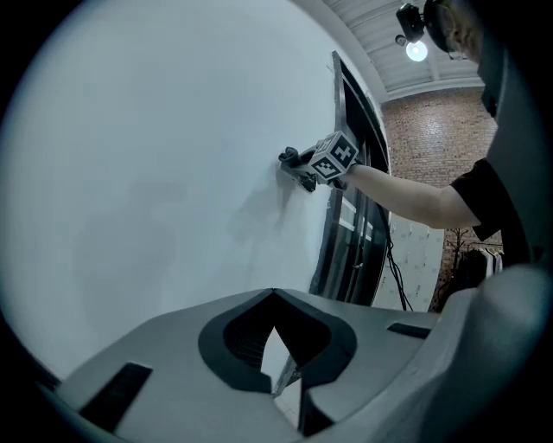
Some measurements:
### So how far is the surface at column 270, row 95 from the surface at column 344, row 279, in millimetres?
Measured point to point, the surface at column 270, row 95 and the surface at column 344, row 279 are 1487 millimetres apart.

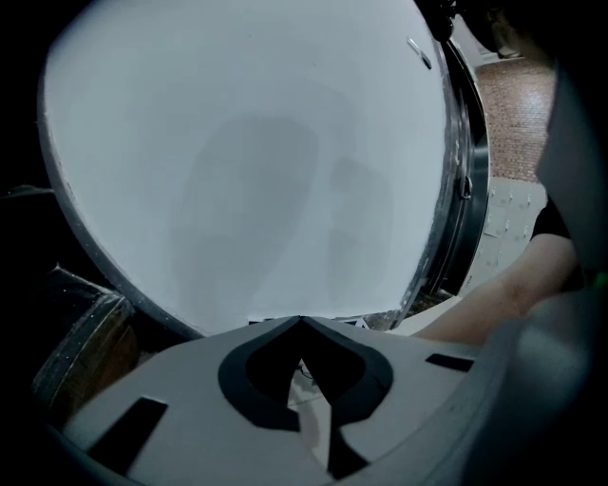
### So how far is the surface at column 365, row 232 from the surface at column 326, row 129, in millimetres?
Measured point to point, the surface at column 365, row 232 and the surface at column 326, row 129 are 246 millimetres apart.

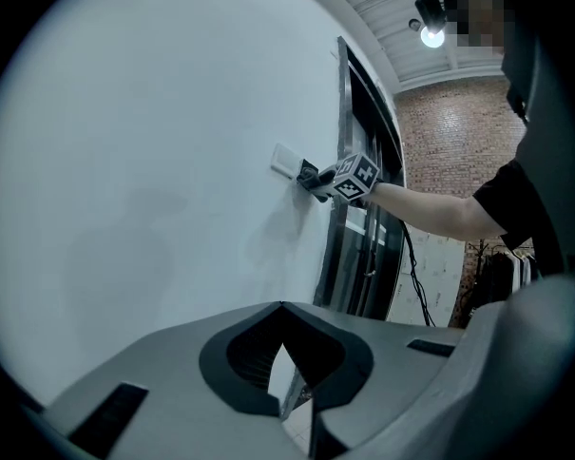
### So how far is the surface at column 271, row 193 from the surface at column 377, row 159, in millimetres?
Measured point to point, the surface at column 271, row 193 and the surface at column 377, row 159 are 1515 millimetres apart.

